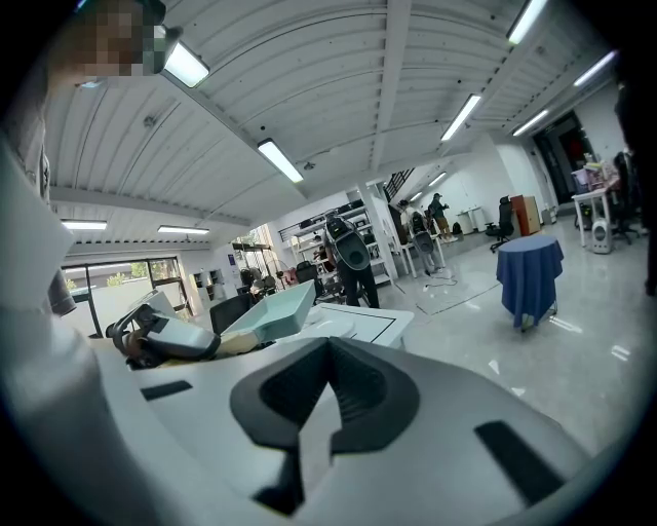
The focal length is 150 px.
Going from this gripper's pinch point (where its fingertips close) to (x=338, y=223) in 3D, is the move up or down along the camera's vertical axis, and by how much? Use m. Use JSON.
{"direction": "up", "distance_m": 0.501}

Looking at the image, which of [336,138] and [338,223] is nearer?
[338,223]

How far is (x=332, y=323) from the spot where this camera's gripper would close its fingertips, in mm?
498

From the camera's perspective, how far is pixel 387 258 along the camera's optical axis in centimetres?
335.7

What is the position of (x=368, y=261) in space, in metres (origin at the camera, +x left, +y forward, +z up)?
(-0.429, 1.637, 0.002)

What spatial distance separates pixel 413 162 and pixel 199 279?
6456 mm

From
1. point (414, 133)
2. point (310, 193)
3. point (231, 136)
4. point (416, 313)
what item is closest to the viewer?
point (231, 136)

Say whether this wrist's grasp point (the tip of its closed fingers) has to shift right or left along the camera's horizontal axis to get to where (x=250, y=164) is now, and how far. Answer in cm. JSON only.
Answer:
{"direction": "left", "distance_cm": 125.0}

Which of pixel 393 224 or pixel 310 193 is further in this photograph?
pixel 393 224

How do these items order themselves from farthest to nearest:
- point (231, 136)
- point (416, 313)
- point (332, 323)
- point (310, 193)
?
point (310, 193) → point (416, 313) → point (231, 136) → point (332, 323)

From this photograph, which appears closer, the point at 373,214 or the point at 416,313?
the point at 416,313

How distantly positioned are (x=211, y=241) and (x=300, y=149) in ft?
12.307

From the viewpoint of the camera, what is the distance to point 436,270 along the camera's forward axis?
2858 mm

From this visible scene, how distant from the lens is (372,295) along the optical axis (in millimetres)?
1838

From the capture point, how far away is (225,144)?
5.002 feet

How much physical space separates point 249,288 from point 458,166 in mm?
6827

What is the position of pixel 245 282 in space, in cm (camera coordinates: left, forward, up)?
(237.2, 415.3, -58.9)

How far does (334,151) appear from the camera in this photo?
2.249m

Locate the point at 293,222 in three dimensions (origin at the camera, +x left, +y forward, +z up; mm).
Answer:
(1094, 4698, 1224)

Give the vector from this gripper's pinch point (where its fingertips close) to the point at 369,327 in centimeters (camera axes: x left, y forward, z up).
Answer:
(-13.6, 35.4, -15.4)

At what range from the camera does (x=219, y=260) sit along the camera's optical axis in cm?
409.0

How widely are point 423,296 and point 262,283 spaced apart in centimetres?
393.4

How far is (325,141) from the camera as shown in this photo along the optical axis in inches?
86.92

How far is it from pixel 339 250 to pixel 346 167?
2558 mm

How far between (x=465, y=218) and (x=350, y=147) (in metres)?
3.883

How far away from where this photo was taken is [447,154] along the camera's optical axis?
2.940 metres

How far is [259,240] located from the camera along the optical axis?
4.428m
